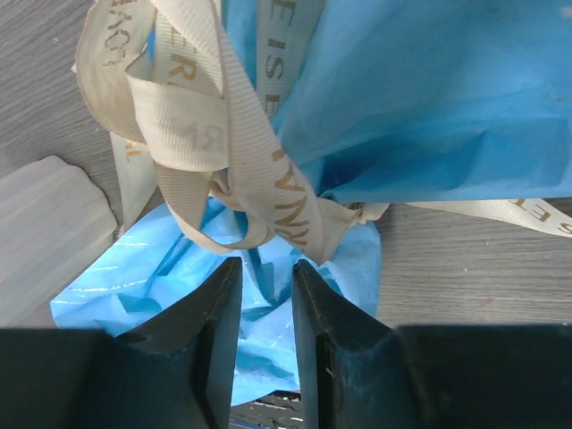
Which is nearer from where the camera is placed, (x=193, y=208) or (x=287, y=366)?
(x=193, y=208)

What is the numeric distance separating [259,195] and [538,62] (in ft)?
0.314

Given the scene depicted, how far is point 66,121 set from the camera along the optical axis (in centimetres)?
24.6

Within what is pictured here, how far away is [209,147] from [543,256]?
6.10 inches

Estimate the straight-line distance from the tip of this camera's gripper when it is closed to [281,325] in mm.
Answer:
49

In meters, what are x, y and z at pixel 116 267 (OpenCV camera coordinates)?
(-0.081, 0.026, 0.182)

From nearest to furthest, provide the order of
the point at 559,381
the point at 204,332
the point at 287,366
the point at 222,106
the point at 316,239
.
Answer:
the point at 559,381, the point at 204,332, the point at 222,106, the point at 316,239, the point at 287,366

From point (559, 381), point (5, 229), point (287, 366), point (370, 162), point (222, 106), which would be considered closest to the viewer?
point (559, 381)

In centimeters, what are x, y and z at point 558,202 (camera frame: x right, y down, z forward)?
(11.0, -0.5, 15.9)

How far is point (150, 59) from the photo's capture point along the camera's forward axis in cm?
11.6

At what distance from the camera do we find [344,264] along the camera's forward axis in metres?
0.157

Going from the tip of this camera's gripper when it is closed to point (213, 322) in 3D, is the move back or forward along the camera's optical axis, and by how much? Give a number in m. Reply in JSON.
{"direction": "back", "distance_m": 0.066}

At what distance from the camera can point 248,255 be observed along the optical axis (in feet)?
0.544

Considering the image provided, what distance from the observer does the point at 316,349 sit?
2.81 inches

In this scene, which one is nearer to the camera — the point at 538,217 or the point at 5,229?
the point at 538,217

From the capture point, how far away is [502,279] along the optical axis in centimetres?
18.8

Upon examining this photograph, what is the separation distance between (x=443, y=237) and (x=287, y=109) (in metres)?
0.105

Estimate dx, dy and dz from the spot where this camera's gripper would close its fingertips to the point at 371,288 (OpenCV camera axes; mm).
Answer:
(45, 12, 17)

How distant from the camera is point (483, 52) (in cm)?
12.3

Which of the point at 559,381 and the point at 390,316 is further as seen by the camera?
the point at 390,316

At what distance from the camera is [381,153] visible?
156 mm

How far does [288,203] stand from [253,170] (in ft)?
0.054

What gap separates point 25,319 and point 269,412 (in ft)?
0.727

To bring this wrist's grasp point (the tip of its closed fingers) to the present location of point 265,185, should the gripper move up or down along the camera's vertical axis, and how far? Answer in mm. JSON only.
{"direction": "up", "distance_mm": 28}

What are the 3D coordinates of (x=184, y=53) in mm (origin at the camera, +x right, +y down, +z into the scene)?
(-28, -44, 105)

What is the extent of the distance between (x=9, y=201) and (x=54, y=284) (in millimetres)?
60

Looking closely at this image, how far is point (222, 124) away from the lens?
0.108 meters
